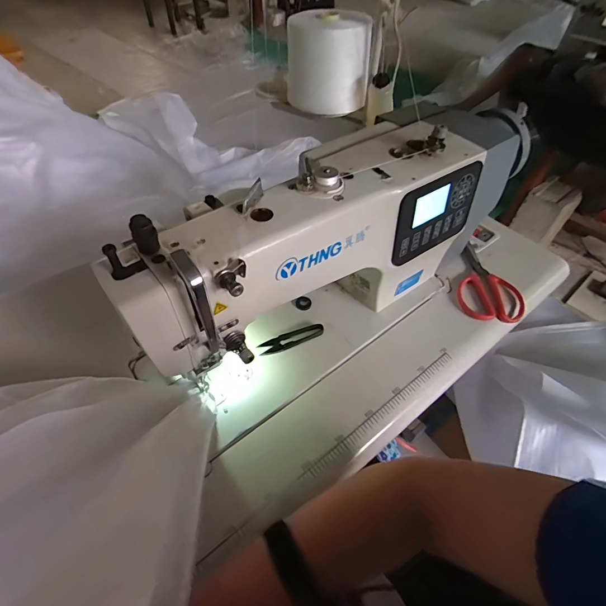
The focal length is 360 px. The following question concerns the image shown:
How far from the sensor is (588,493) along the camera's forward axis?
23.5cm

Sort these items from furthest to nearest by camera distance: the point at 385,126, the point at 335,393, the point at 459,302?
the point at 459,302 → the point at 385,126 → the point at 335,393

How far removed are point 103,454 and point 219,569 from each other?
18.8cm

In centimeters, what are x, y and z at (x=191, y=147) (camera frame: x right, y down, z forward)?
(-62.6, -87.1, 202.2)

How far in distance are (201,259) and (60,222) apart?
19.29 inches

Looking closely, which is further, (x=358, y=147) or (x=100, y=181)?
(x=100, y=181)

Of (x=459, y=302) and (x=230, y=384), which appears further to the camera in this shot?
(x=459, y=302)

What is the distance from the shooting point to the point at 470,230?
682mm

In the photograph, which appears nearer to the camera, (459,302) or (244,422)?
(244,422)

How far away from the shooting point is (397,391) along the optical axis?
0.48m

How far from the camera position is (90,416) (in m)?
0.39

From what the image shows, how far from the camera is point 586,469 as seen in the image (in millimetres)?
561

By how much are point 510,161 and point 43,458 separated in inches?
28.14

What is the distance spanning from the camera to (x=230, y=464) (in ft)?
1.36

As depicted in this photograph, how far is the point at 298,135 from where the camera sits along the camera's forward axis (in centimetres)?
209.9

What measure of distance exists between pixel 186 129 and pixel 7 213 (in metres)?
1.50

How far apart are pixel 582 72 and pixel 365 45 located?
3.263 feet

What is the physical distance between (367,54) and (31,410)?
0.80 metres

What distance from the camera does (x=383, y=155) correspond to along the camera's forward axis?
1.456 ft

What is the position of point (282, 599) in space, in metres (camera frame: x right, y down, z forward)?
(-0.015, 0.224, 0.273)

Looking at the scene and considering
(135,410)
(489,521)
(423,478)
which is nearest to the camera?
(489,521)

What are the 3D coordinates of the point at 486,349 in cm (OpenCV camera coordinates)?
(27.4, 7.0, 53.8)

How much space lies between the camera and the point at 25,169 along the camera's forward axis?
709mm
